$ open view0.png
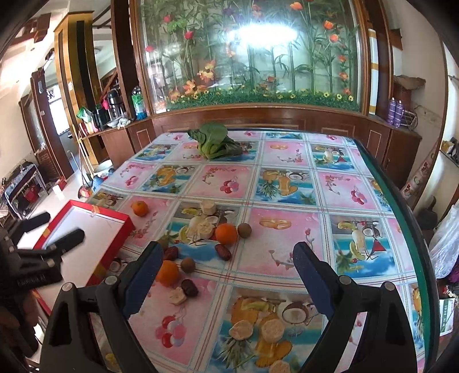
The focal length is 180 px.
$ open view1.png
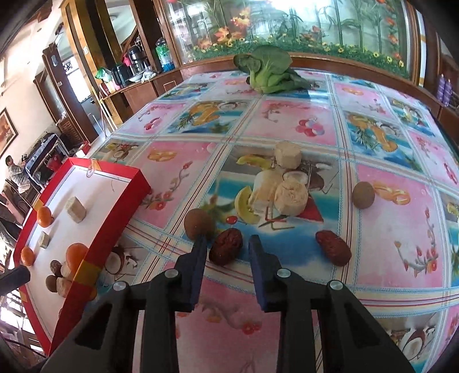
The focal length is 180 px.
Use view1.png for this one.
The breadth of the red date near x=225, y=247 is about 19 millimetres.
